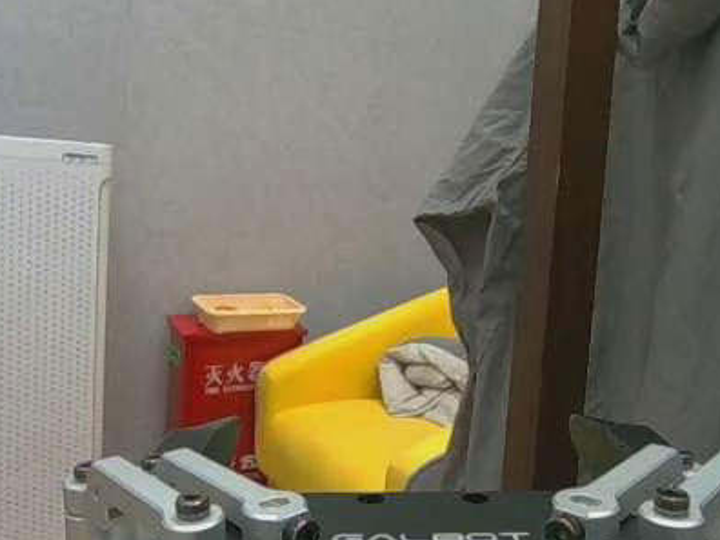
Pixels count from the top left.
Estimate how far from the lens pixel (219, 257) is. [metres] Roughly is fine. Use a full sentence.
The estimated depth of pixel (219, 257) from the camera is 2.09 metres.

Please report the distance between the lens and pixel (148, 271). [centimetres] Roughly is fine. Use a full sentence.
Relative to the camera, pixel (148, 271) sits at a depth of 200 centimetres.

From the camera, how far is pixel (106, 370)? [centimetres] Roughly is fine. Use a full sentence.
Along the camera's viewing axis, pixel (106, 370) is 198 centimetres out.

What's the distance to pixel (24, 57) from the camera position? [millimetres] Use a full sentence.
In camera coordinates, pixel (24, 57) has a depth of 1785 millimetres.

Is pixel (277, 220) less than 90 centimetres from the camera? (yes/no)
no

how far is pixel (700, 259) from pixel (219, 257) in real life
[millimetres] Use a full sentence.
Measured point to point, pixel (219, 257) and pixel (700, 259) are 1756 millimetres apart.

